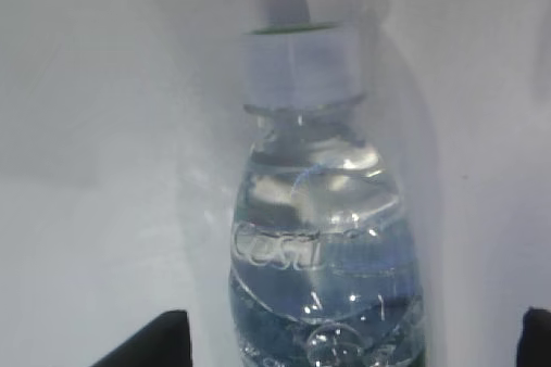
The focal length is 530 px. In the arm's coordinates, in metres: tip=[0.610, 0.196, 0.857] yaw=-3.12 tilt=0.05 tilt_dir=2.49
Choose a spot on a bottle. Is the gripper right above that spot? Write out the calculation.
Bottle: pixel (327, 299)
Spot straight below the gripper: (349, 292)
Offset right in the picture ≈ -0.006 m
Offset up in the picture ≈ -0.002 m
Picture right, in the arm's axes = (cos(yaw), sin(yaw)) = (cos(-3.12), sin(-3.12)) = (-1.000, -0.022)
Picture up, in the arm's axes = (-sin(yaw), cos(yaw)) = (0.022, -1.000)
Move = offset right · picture right + offset up · picture up = -0.006 · (-1.000, -0.022) + (-0.002) · (0.022, -1.000) = (0.006, 0.002) m
Target = tip + move = (0.610, 0.196) + (0.006, 0.002) = (0.616, 0.198) m
Length of the move = √(0.006² + 0.002²) = 0.006 m
Lined up (within 0.02 m)? 0.006 < 0.02, so yes
